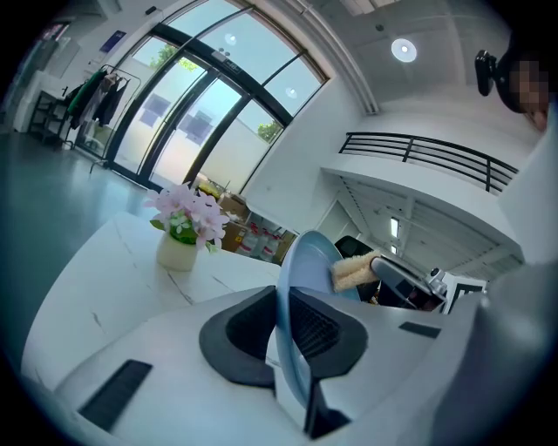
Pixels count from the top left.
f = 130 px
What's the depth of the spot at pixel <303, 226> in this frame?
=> approx. 3.39 m
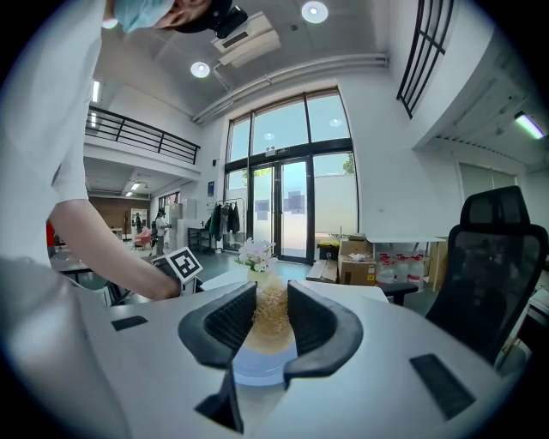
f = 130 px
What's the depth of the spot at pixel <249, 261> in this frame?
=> approx. 0.45 m
